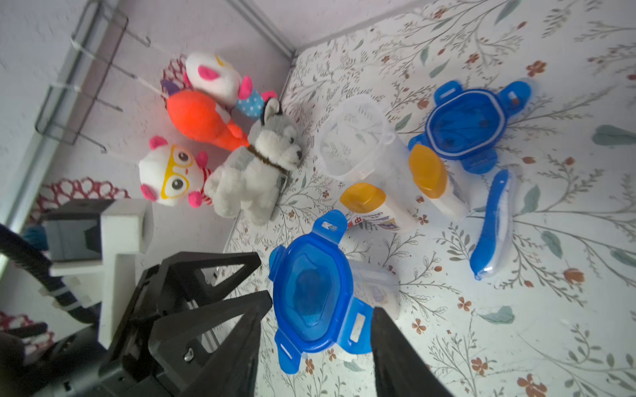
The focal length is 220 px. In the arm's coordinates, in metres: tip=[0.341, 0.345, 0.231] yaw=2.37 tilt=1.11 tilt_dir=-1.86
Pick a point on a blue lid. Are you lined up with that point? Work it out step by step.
Blue lid: pixel (310, 270)
Spot straight below the gripper: (456, 315)
Error right in the image ≈ -0.065 m
Error up in the image ≈ 0.032 m
Image right, in the arm's axes = (cos(yaw), sin(yaw)) = (cos(2.37), sin(2.37)) = (-0.717, 0.697)
Image up, in the arm's axes = (-sin(yaw), cos(yaw)) = (-0.697, -0.717)
Move = error right × image right + error up × image up = -0.065 × (-0.717, 0.697) + 0.032 × (-0.697, -0.717) = (0.024, -0.068) m
New position = tip + move = (0.341, 0.345) + (0.024, -0.068) = (0.365, 0.277) m
Length of the move = √(0.024² + (-0.068)²) = 0.072 m
Lined up (within 0.02 m)? 0.072 ≥ 0.02, so no
